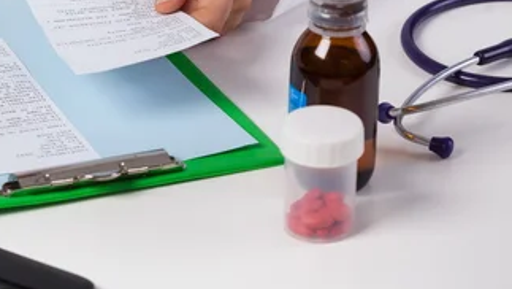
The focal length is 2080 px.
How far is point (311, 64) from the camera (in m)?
1.11
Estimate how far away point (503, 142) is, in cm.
118.0
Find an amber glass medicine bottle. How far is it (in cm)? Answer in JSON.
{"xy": [340, 61], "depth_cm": 110.7}
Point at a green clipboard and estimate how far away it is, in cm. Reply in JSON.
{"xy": [59, 196], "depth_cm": 112.8}
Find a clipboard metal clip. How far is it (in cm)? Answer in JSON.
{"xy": [92, 172], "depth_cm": 113.5}
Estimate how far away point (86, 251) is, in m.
1.09
